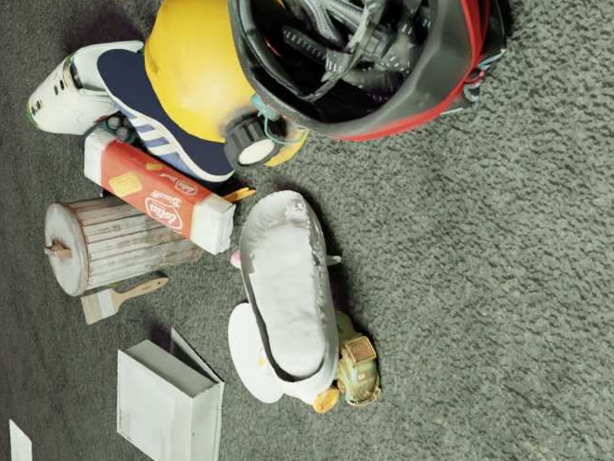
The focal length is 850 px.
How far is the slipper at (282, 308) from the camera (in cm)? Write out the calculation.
Opposite edges: (265, 196), (311, 401)
Real span parallel to the image plane ≈ 23.1 cm
Span in the image = √((311 − 265)² + (401 − 196)²) = 210 px
Depth = focal length × real span ÷ span in the image = 850 × 23.1 ÷ 210 = 93.5 cm
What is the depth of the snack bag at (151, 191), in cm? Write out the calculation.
Opposite edges: (84, 147), (232, 234)
Real span parallel to the image plane ≈ 22.3 cm
Span in the image = √((232 − 84)² + (234 − 147)²) = 172 px
Depth = focal length × real span ÷ span in the image = 850 × 22.3 ÷ 172 = 110.2 cm
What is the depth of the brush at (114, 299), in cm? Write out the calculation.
Opposite edges: (82, 308), (168, 280)
Real span parallel to the image plane ≈ 13.9 cm
Span in the image = √((168 − 82)² + (308 − 280)²) = 90 px
Depth = focal length × real span ÷ span in the image = 850 × 13.9 ÷ 90 = 131.3 cm
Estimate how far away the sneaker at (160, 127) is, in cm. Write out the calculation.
Opposite edges: (101, 53), (218, 183)
Real span parallel to the image plane ≈ 23.5 cm
Span in the image = √((218 − 101)² + (183 − 53)²) = 175 px
Depth = focal length × real span ÷ span in the image = 850 × 23.5 ÷ 175 = 114.1 cm
